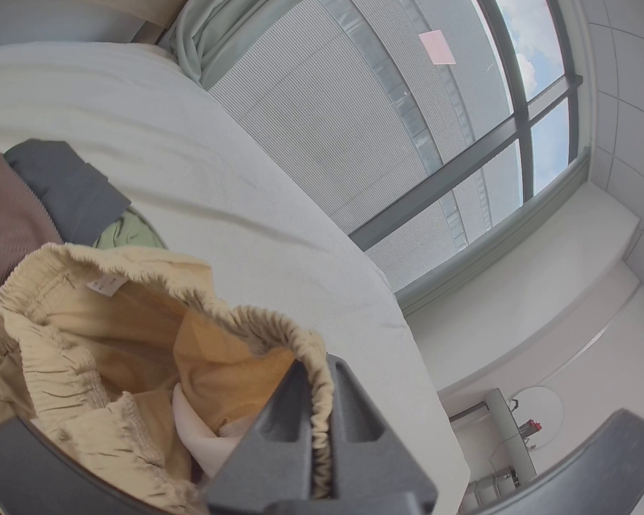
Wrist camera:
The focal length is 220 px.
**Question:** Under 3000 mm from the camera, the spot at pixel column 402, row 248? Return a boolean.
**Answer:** true

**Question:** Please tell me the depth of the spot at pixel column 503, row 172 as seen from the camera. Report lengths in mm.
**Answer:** about 1343 mm

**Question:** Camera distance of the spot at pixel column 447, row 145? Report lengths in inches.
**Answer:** about 49 in

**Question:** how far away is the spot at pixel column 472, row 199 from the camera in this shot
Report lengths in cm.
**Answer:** about 145 cm

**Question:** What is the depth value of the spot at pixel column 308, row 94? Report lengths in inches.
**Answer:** about 36 in

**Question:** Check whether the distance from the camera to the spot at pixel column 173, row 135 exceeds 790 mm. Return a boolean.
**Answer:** false

